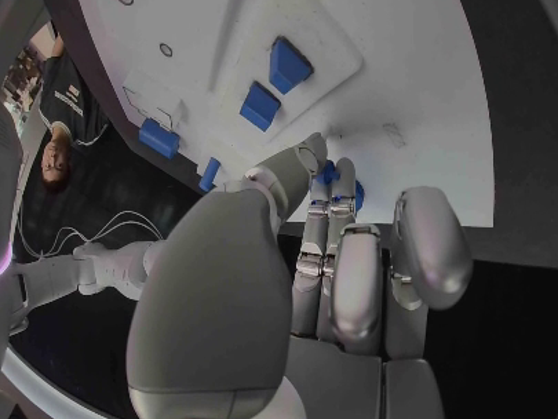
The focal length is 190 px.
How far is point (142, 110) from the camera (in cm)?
18.5
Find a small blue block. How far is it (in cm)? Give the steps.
Pixel: (261, 106)
Edge pixels: (252, 122), (268, 91)
Span in pixels = √((268 - 252)² + (122 - 91)²) = 35 px
Actual span ≈ 2.1 cm
Depth = focal length · actual span / span in pixels = 190 · 2.1 / 35 = 11.4 cm
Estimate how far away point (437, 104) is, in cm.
7.2
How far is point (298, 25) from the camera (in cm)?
6.8
